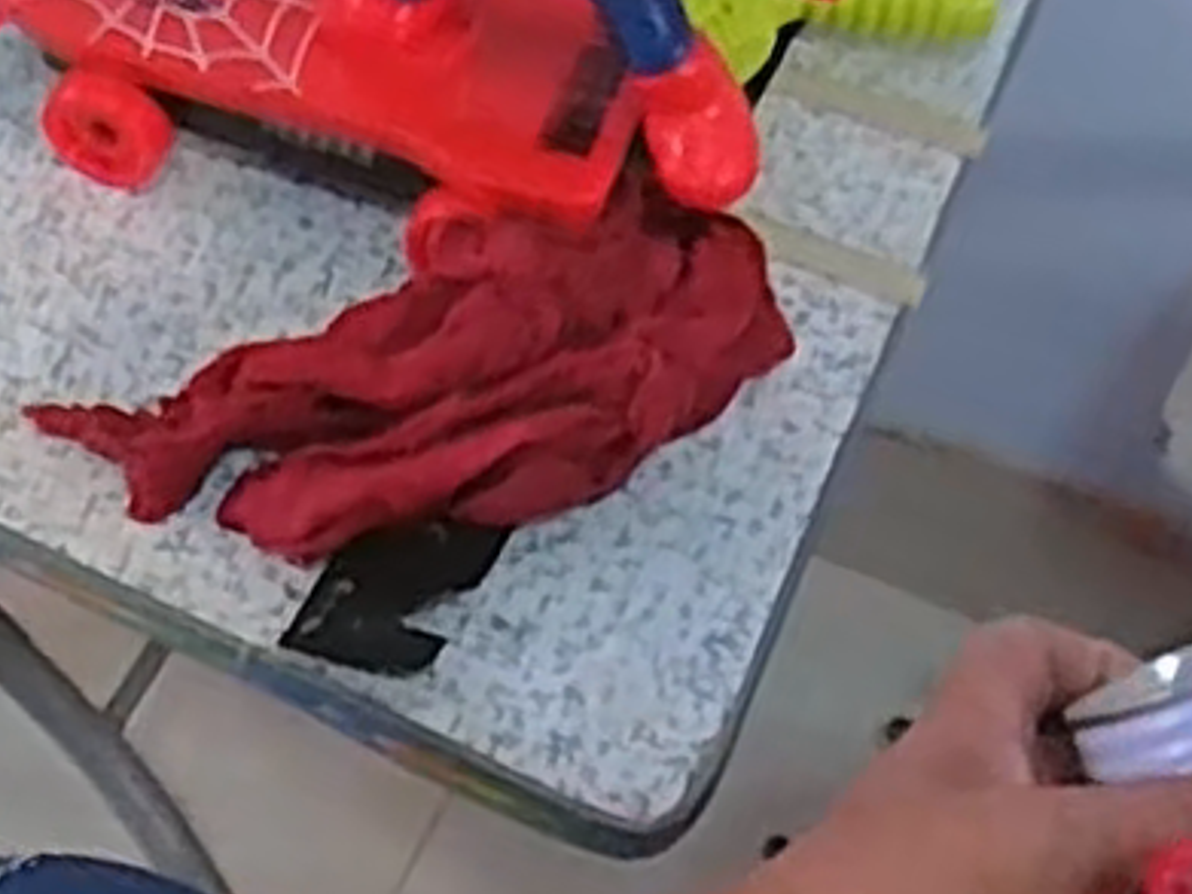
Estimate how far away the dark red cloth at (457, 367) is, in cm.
50.7
